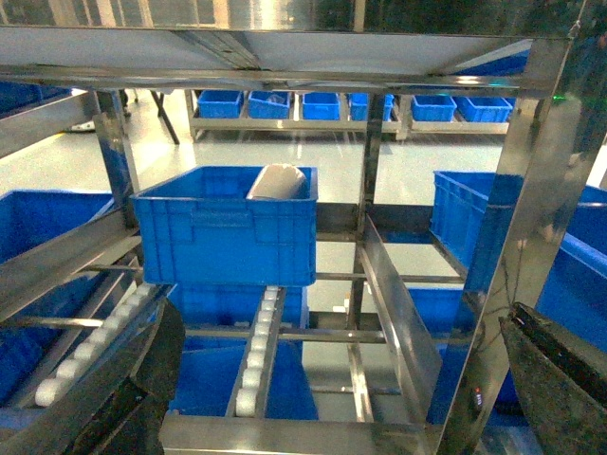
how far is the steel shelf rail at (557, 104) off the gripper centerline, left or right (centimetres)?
12.6 centimetres to the right.
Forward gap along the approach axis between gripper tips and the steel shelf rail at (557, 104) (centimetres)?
Around 13.8 centimetres.
